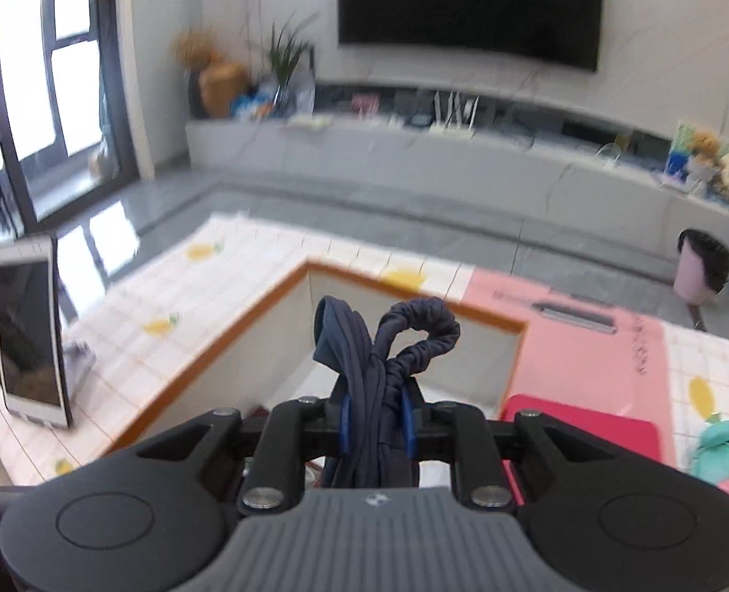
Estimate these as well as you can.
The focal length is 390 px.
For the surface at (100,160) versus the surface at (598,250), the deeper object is the surface at (100,160).
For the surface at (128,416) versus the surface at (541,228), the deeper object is the surface at (541,228).
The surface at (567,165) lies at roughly four feet from the camera.
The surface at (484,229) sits five feet from the camera.
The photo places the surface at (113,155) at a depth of seven feet.
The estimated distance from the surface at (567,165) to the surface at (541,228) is one foot.
